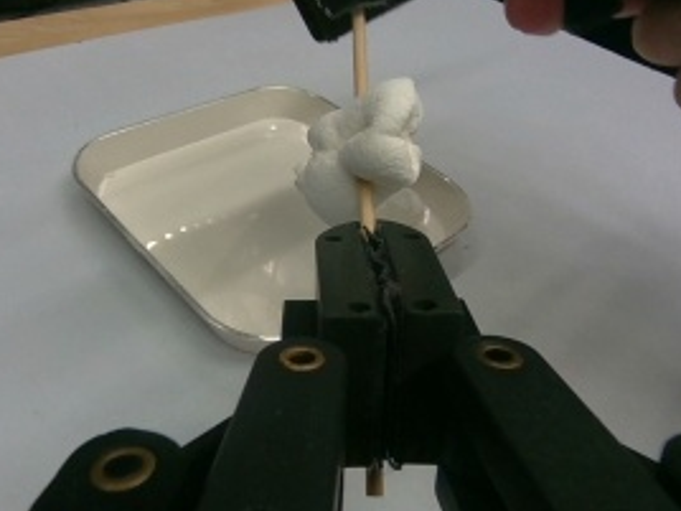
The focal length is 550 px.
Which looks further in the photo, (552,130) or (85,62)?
(552,130)

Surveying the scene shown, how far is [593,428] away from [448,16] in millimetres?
516

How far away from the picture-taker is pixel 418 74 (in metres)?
0.412

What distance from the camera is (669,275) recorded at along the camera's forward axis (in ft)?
0.955

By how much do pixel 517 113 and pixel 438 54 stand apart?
0.300 feet

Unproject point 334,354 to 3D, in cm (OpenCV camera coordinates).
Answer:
(-0.1, 1.3, 7.3)

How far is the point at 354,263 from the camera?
0.095 m

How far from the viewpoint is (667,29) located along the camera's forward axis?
15.2 cm

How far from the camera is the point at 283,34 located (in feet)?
1.405

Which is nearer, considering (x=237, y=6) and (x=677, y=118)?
(x=677, y=118)

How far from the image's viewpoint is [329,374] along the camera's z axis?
6.9cm

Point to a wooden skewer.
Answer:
(359, 67)

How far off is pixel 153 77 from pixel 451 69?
0.730ft

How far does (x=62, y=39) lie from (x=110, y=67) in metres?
0.093

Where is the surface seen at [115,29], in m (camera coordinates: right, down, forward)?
(-0.181, -0.182, 0.432)

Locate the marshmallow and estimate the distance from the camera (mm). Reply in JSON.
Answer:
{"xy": [364, 151], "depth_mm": 116}

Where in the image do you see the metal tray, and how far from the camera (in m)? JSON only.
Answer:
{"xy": [158, 138], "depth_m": 0.284}

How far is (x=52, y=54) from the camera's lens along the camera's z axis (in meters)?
0.348

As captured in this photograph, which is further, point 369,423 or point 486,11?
point 486,11

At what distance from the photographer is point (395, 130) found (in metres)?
0.119
